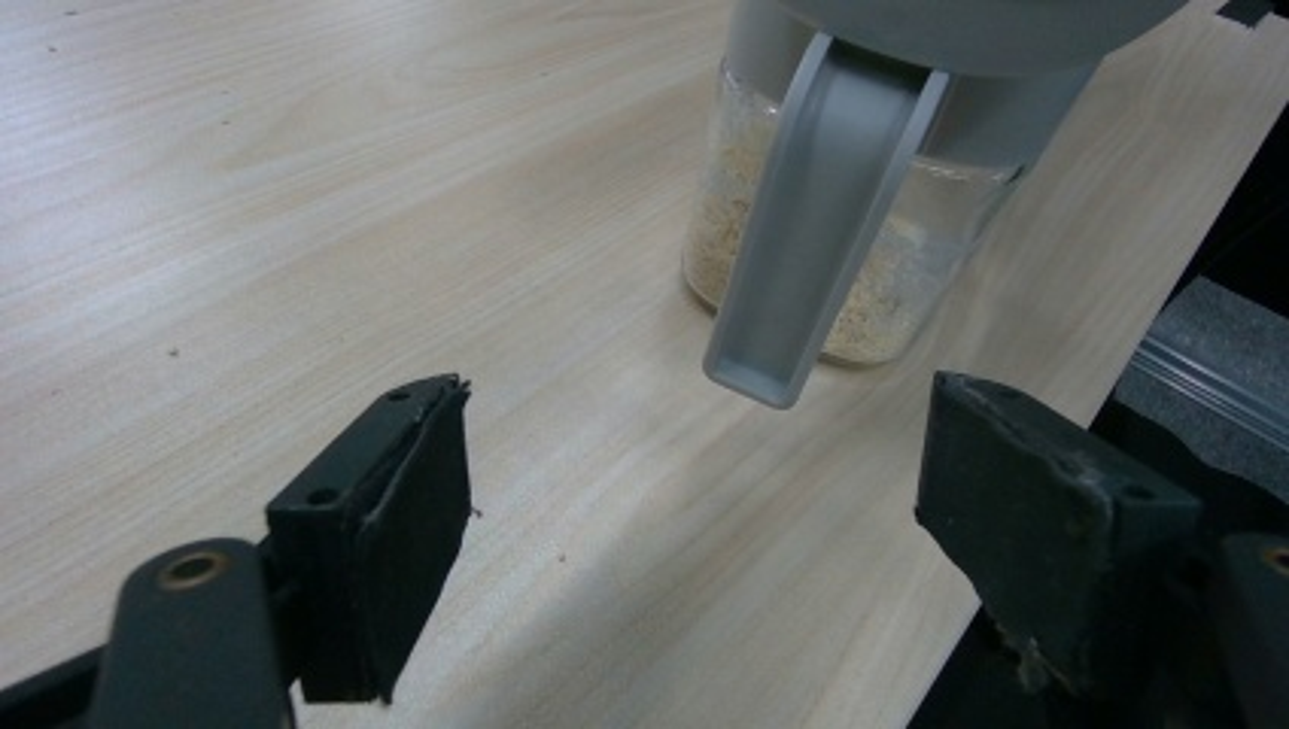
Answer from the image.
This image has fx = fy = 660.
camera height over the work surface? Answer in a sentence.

It's 13.9 centimeters up.

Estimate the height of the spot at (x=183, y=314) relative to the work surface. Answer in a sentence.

Its height is 0.0 centimeters.

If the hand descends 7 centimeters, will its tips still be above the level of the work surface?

no

